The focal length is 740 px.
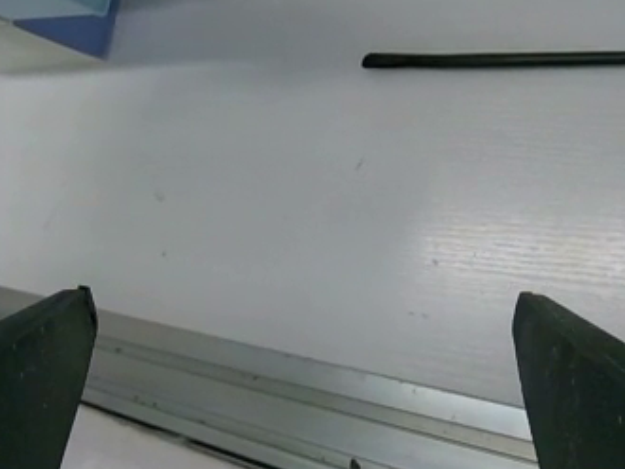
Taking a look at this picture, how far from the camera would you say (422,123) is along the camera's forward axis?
38.8 centimetres

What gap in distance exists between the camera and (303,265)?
0.424 meters

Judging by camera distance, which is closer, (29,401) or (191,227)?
(29,401)

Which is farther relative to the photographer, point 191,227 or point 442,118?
point 191,227

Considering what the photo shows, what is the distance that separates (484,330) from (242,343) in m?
0.159

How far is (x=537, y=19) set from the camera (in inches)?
13.99

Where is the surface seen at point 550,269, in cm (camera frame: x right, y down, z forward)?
(10.8, 1.6, 33.4)

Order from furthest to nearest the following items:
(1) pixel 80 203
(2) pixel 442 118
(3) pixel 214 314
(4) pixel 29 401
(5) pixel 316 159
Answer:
(1) pixel 80 203, (3) pixel 214 314, (5) pixel 316 159, (2) pixel 442 118, (4) pixel 29 401

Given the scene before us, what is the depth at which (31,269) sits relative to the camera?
59.3 cm

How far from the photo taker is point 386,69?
40.8 centimetres

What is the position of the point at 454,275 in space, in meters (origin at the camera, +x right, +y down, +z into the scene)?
(0.070, 0.020, 0.364)

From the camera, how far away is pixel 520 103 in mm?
355

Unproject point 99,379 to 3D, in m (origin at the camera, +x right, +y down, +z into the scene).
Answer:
(-0.151, 0.102, 0.530)

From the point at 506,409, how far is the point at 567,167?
0.115 m

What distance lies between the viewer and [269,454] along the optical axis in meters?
0.431

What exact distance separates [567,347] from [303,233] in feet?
1.031

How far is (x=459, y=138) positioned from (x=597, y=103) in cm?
7.0

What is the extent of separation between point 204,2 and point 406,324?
0.906ft

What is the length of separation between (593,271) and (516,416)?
0.075 meters

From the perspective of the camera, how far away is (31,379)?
12.2 cm

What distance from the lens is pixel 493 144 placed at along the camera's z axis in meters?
0.361

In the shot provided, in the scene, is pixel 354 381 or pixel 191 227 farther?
pixel 191 227

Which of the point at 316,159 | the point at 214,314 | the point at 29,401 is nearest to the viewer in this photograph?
the point at 29,401
